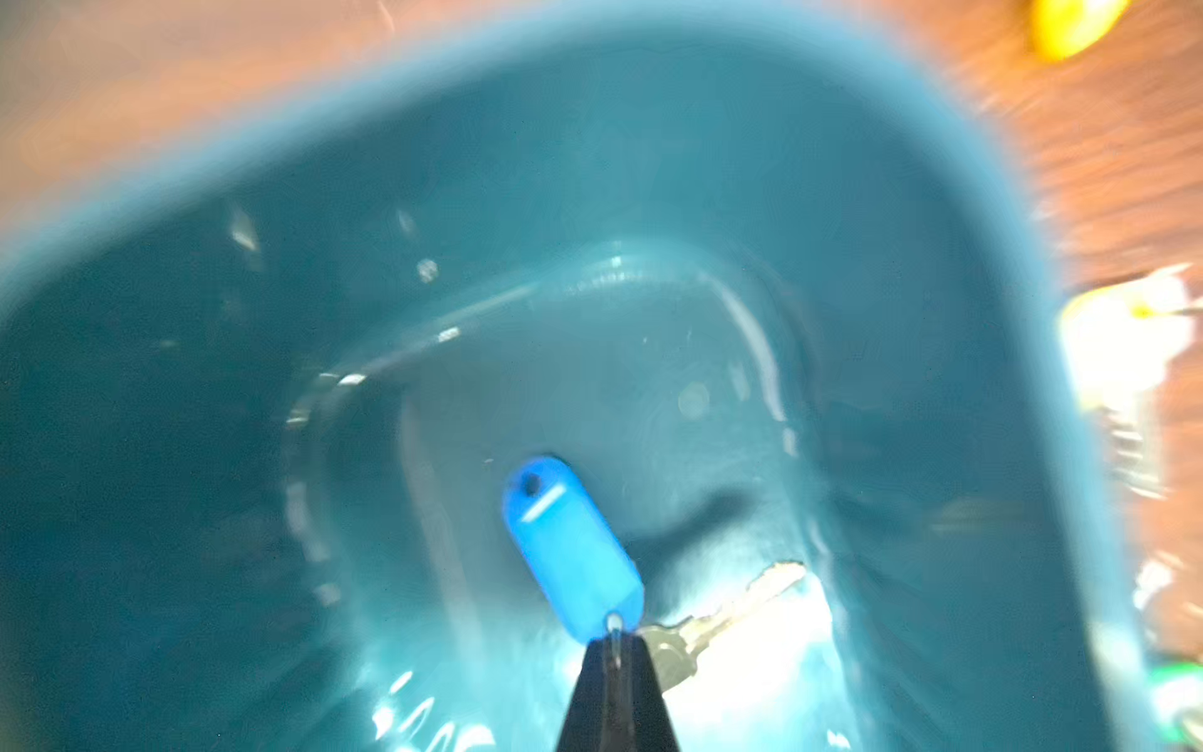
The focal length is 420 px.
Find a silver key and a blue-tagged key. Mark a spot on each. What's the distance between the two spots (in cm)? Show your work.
Silver key: at (674, 643), depth ≈ 11.3 cm
Blue-tagged key: at (583, 568), depth ≈ 9.4 cm
Gap across the image ≈ 3.5 cm
Depth gap = 11.3 − 9.4 = 1.9 cm
Straight-line distance = √(gap across the image² + depth gap²) = √(3.5² + 1.9²) = 4.0 cm
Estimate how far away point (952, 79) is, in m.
0.103
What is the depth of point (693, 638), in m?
0.113
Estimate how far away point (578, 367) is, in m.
0.110
